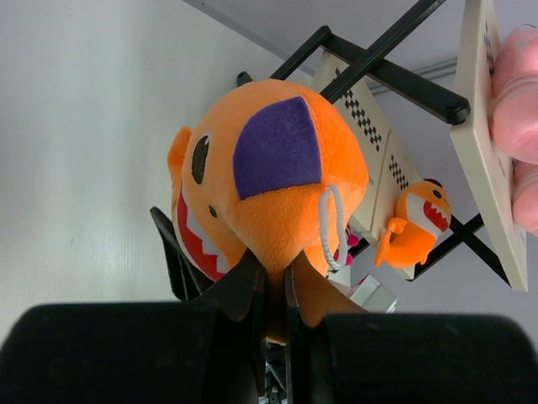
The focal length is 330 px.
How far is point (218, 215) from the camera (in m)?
0.133
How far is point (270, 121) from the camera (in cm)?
12.2
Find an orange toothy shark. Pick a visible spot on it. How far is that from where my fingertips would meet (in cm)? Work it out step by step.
Where the fingertips would meet: pixel (275, 244), depth ≈ 14.9 cm
Orange toothy shark: pixel (423, 216), depth ≈ 61.7 cm
Forward = object depth - fingertip depth = 61.7 - 14.9 = 46.8 cm
Right of the fingertips ≈ 28.2 cm
Down from the fingertips ≈ 0.8 cm
Distance = √(forward² + right² + down²) = √(46.8² + 28.2² + 0.8²) = 54.6 cm
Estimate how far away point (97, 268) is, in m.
0.460
